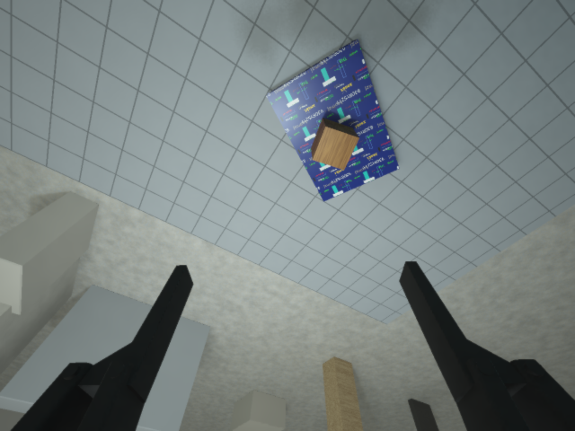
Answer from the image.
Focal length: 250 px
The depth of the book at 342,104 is 35.0 centimeters.
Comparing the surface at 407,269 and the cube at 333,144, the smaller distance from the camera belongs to the surface at 407,269.
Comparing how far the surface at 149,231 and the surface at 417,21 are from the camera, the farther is the surface at 149,231.
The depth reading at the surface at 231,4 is 30.8 centimeters.
